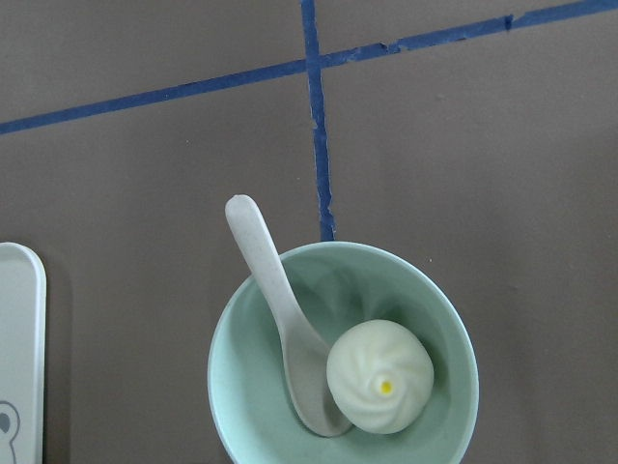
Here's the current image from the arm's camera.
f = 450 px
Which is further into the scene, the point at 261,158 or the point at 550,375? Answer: It would be the point at 261,158.
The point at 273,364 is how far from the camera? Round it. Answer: 27 cm, roughly.
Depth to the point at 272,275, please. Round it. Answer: Around 24 cm.
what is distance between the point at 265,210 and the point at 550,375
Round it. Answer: Roughly 20 cm.
